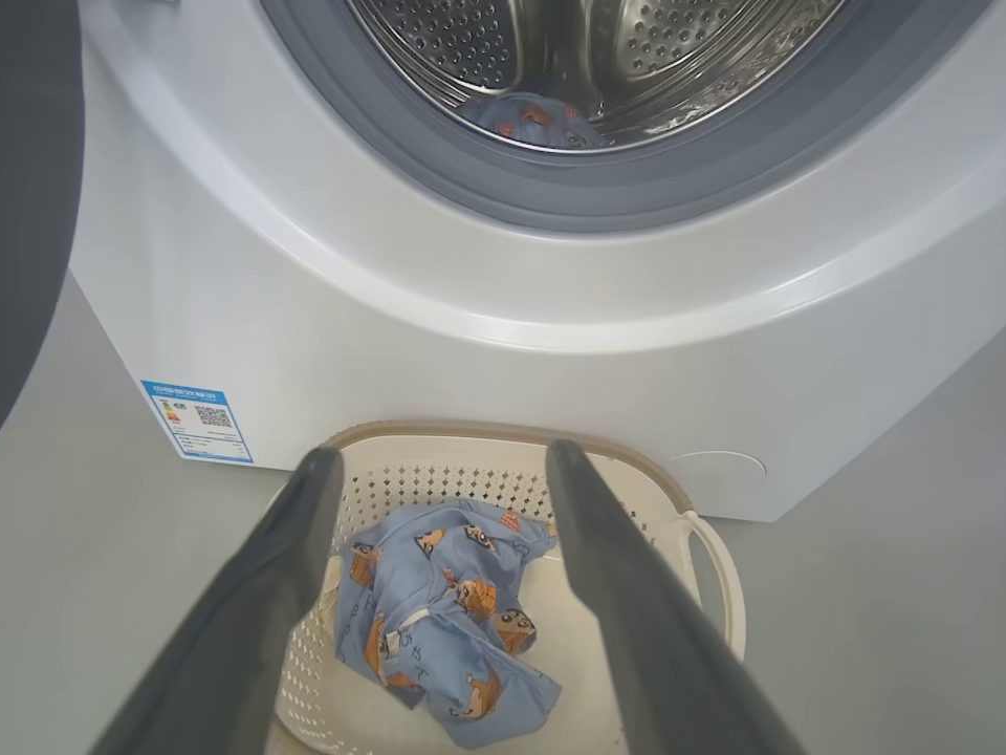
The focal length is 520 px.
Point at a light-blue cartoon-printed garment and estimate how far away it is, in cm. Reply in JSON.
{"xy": [433, 627], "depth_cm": 33.8}
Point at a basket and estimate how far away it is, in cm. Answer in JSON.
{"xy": [414, 462], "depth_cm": 40.6}
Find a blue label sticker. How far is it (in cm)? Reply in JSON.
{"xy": [195, 415], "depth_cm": 41.3}
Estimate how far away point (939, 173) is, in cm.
23.7
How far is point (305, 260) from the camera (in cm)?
29.1
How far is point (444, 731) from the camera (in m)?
0.339
